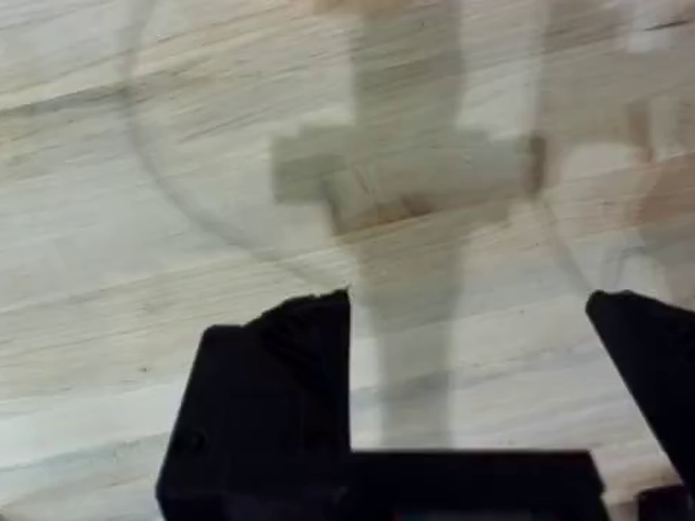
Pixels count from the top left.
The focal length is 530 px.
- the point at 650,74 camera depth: 14.2 in
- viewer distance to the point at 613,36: 13.8 in
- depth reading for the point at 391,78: 14.0 in
